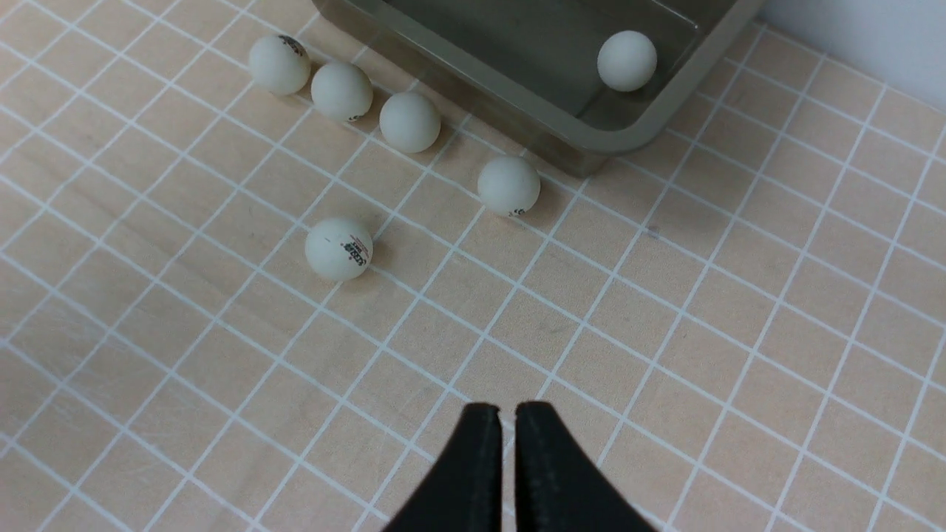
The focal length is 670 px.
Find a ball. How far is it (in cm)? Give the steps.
Pixel: (340, 248)
Endpoints: (308, 234), (368, 264)
Span in the image = √((368 - 308)² + (264 - 234)²) = 67 px
Actual span ≈ 3.9 cm
Depth = focal length × actual span / span in the image = 670 × 3.9 / 67 = 39.0 cm
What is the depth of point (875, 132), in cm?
47.2
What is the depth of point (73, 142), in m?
0.455
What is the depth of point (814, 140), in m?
0.468
